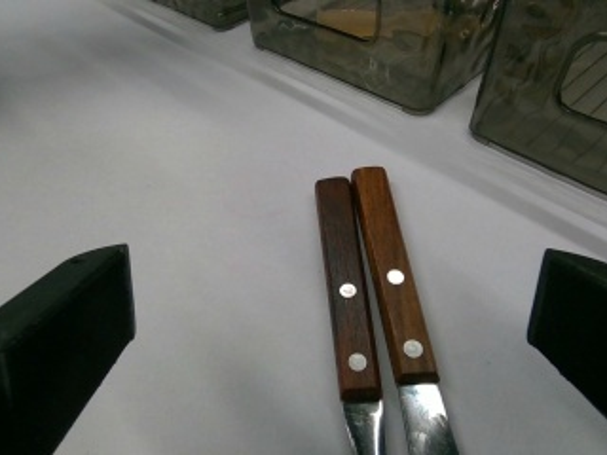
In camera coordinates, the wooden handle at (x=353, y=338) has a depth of thirteen centimetres.
